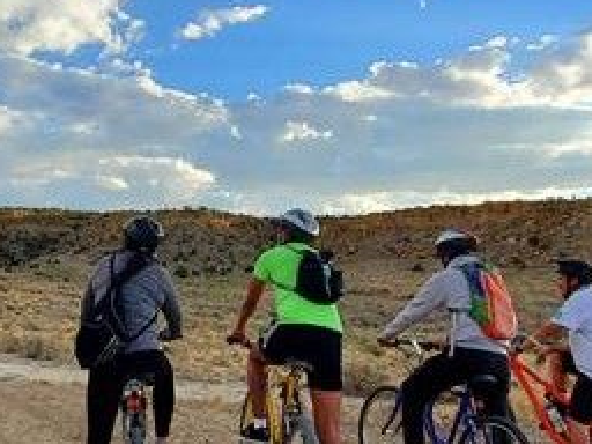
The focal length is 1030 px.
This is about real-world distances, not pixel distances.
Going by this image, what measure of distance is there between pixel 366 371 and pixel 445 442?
47.3ft

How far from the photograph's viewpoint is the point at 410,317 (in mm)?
8634

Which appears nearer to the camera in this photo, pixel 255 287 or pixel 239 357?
pixel 255 287

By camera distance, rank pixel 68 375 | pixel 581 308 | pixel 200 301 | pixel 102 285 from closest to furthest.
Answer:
pixel 102 285 < pixel 581 308 < pixel 68 375 < pixel 200 301

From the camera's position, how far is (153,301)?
303 inches

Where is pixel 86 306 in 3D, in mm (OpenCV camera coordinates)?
(-1535, 621, 7483)

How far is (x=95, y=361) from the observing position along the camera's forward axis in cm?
761

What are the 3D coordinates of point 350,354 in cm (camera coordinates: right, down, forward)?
(126, 335, 2730)

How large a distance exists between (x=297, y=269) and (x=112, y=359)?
5.06 feet

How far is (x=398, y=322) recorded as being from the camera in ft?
28.9

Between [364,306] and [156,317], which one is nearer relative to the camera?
[156,317]

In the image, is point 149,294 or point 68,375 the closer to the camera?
point 149,294

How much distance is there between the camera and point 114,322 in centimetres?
756

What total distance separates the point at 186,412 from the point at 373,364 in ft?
35.4

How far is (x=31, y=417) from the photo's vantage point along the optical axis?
49.1 feet

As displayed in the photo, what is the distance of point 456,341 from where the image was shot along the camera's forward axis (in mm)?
8834

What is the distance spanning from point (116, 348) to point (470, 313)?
2895mm

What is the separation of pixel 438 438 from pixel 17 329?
29770mm

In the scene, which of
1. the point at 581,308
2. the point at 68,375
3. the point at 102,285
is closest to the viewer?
the point at 102,285

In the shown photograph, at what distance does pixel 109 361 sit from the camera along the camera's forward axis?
7.64 m

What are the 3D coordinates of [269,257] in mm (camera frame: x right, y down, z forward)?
(-231, 276, 8188)

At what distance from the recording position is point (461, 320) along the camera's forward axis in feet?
28.8

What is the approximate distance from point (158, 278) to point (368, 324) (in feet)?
138
